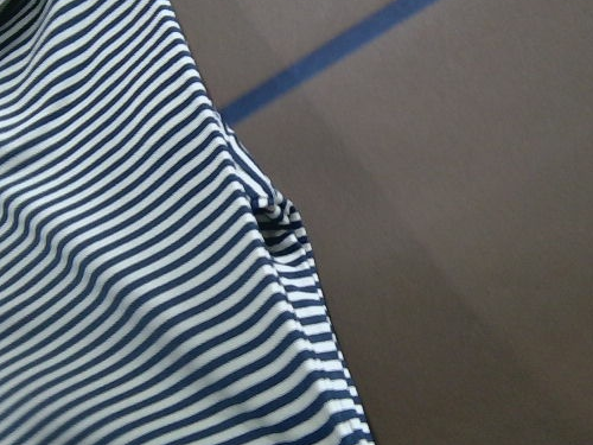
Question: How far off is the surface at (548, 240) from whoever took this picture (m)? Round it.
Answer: 0.18m

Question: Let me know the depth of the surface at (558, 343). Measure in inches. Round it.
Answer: 7in

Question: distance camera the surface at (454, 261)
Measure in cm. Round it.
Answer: 19cm

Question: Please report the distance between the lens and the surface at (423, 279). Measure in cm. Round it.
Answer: 19cm

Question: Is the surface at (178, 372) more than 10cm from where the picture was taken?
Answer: yes

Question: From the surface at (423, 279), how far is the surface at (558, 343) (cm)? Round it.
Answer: 5cm

